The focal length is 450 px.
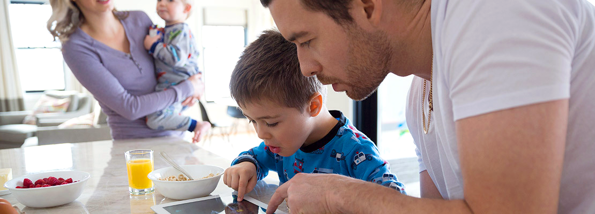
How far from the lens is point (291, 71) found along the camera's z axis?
1.26m

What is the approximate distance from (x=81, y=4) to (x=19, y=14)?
679 centimetres

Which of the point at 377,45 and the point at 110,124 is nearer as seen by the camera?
the point at 377,45

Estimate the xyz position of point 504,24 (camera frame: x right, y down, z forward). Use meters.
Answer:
(0.28, -0.11, 0.62)

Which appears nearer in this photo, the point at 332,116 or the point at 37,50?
the point at 332,116

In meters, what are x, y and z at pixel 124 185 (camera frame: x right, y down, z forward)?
(-0.50, 0.23, 1.31)

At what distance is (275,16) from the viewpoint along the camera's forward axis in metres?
0.93

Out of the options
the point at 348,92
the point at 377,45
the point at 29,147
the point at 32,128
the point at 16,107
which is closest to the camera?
the point at 377,45

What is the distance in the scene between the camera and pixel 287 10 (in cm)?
89

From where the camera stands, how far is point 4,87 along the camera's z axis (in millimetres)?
7527

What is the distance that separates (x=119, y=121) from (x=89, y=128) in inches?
78.3

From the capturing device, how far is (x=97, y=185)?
130cm

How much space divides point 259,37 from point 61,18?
1.04 m

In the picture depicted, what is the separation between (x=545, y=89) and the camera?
1.91ft

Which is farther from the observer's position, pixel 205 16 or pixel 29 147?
pixel 205 16

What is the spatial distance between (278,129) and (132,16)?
1.24 meters

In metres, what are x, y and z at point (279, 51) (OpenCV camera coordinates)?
(-0.05, -0.16, 1.28)

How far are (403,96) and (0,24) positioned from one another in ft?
22.3

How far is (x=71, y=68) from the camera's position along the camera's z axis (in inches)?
76.3

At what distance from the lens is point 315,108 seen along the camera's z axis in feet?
4.20

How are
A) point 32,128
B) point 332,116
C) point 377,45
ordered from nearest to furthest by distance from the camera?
point 377,45 → point 332,116 → point 32,128

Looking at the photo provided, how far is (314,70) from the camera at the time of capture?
96cm

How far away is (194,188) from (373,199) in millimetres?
524
